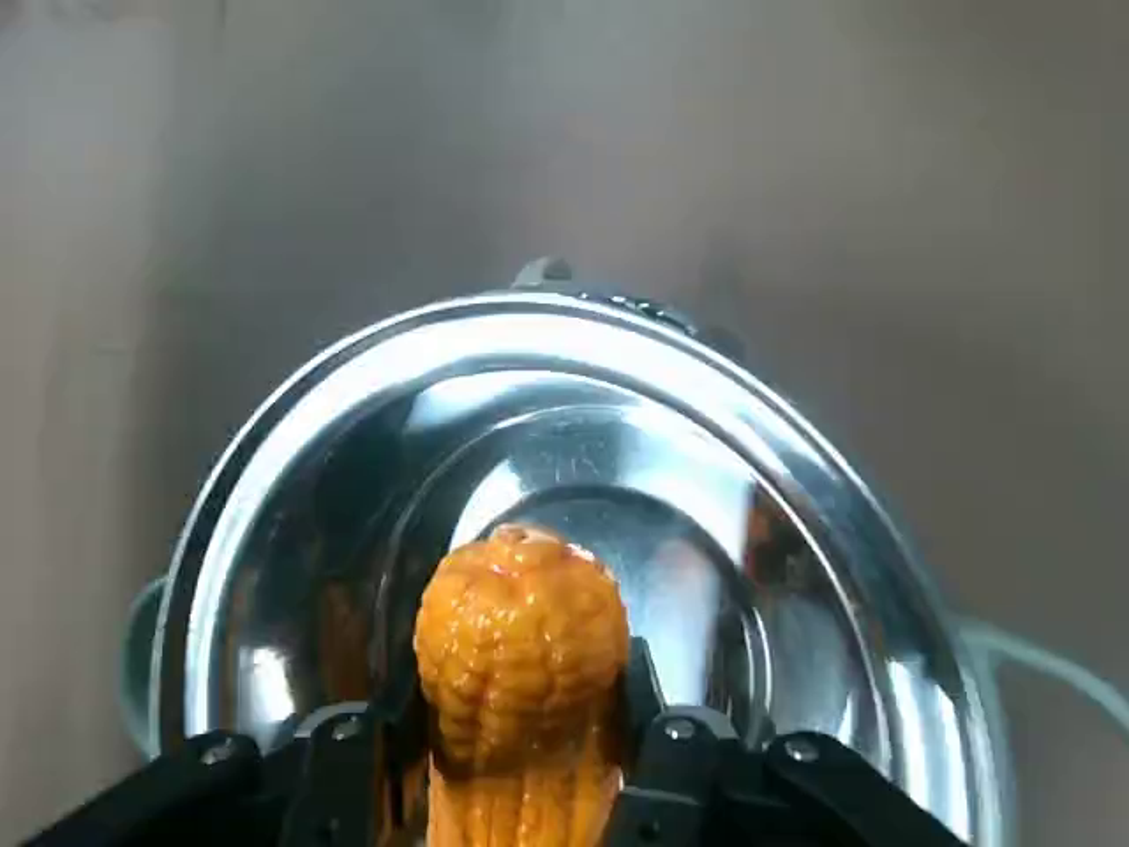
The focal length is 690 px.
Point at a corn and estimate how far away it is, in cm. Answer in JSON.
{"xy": [523, 618], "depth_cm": 12.7}
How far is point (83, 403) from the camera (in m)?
0.44
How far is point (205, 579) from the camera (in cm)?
19.4
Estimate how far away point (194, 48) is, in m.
0.43
